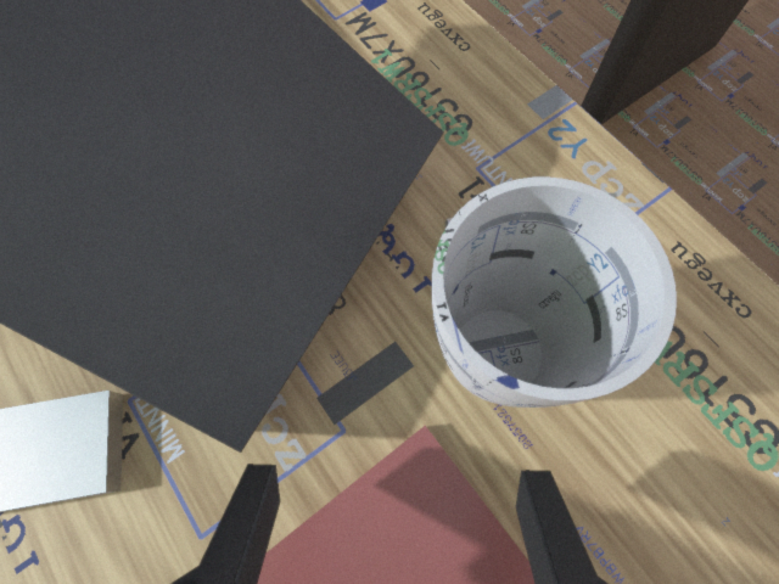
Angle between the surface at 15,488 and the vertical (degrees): 90
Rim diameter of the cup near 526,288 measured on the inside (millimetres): 49
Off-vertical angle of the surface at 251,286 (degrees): 59
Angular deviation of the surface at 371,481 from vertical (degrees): 90
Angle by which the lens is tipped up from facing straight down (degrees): 20
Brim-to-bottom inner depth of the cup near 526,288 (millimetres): 70
